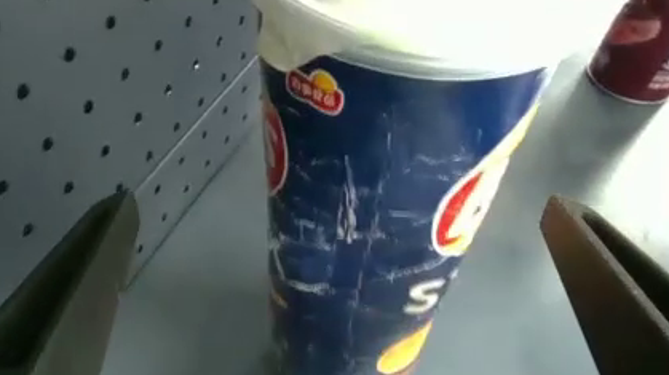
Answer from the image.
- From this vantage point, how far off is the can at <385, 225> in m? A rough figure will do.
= 0.13
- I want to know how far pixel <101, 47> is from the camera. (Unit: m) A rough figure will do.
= 0.21
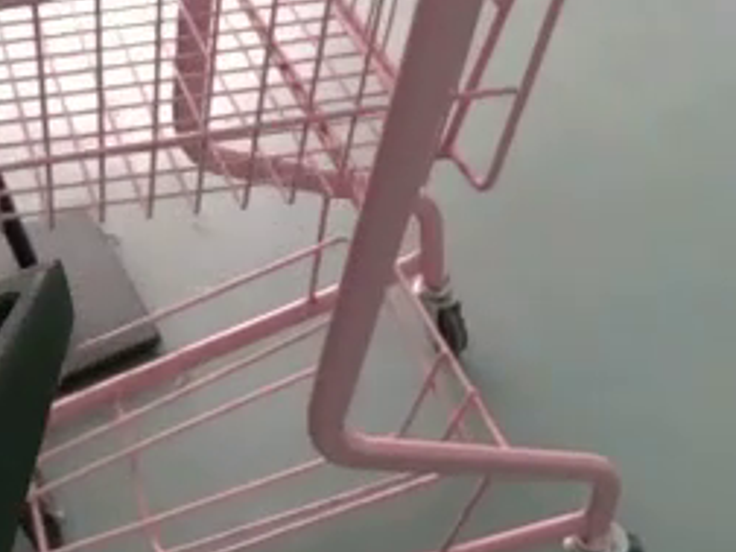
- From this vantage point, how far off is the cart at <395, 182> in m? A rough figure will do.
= 0.51
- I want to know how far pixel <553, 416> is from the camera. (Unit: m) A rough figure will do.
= 1.17
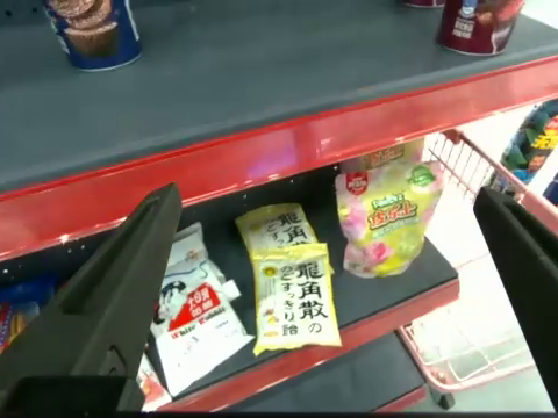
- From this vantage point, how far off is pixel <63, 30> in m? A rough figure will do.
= 0.33
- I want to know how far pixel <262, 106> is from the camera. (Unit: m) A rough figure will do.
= 0.29
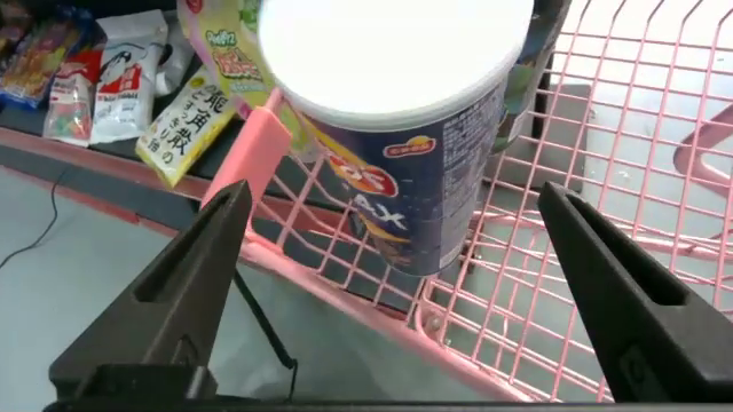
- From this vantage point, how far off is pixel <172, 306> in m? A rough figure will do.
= 0.07
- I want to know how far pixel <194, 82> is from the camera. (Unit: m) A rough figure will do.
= 0.56
